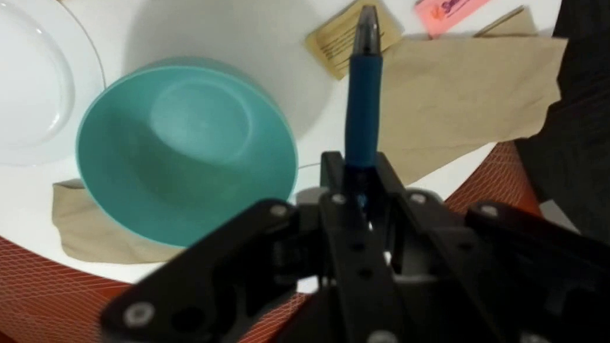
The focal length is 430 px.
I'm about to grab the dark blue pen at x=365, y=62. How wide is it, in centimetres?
1.1 cm.
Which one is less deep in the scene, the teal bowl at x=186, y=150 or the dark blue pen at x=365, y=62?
The dark blue pen.
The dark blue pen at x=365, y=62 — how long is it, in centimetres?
5.8 cm.
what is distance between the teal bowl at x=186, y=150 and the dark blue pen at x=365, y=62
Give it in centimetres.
26.8 cm.
